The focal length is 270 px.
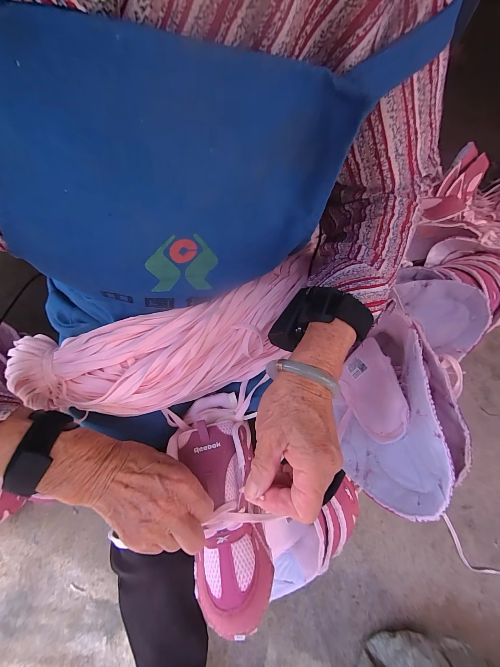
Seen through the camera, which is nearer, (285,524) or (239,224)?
(239,224)

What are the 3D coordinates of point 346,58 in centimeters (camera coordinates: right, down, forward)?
(5.5, -15.7, 15.3)

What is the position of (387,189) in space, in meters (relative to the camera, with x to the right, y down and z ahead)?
(0.115, -0.120, 0.223)

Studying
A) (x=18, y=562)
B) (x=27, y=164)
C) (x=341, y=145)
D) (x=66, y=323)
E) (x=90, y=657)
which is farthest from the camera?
(x=18, y=562)

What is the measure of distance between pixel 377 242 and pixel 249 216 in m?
0.12

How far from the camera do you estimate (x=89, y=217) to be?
18.7 centimetres

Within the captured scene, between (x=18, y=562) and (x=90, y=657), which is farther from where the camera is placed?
(x=18, y=562)

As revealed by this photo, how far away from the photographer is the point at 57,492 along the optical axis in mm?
217

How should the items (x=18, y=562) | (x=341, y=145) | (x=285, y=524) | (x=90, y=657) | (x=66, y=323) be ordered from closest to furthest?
(x=341, y=145) → (x=66, y=323) → (x=285, y=524) → (x=90, y=657) → (x=18, y=562)

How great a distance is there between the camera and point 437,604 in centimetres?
54.5

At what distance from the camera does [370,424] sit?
0.989ft

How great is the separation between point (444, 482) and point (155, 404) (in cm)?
28.4

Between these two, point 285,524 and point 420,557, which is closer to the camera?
point 285,524

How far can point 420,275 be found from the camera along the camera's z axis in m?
0.36

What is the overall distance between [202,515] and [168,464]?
2.27 inches

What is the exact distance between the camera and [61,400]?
0.28m

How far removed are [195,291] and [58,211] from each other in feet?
0.42

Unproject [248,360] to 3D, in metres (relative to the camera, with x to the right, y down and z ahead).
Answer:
(-0.002, 0.032, 0.319)

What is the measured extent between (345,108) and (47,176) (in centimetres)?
18.1

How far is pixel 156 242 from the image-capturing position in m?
0.22

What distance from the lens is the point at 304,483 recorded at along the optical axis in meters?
0.19

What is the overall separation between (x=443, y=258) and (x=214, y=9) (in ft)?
2.10

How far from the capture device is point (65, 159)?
0.15 metres
